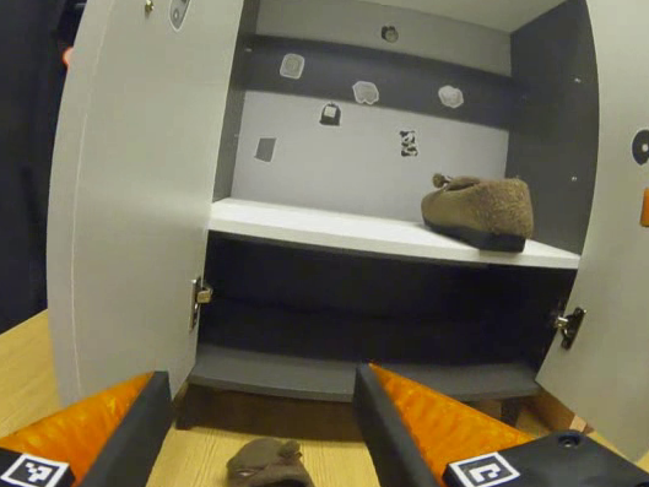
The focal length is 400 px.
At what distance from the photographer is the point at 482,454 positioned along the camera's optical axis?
91mm

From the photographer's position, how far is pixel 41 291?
99.0 centimetres

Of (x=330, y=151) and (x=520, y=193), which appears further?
(x=330, y=151)

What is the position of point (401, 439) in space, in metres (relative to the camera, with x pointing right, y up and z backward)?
(0.026, -0.069, -0.106)

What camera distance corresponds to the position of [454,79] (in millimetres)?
727

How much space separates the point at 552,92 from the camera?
0.583m

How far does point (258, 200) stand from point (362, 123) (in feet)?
0.888

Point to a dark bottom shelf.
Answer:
(339,374)

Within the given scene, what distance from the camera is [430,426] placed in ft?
0.366

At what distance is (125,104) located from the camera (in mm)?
189

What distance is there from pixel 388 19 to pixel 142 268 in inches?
28.48

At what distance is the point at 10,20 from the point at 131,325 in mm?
1087

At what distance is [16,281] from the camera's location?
90.9cm

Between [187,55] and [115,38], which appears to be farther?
[187,55]

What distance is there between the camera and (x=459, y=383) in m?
0.548

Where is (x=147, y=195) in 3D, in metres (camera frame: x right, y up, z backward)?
(-0.126, 0.037, -0.259)

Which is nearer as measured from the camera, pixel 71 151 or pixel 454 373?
pixel 71 151

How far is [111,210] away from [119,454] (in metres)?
0.161
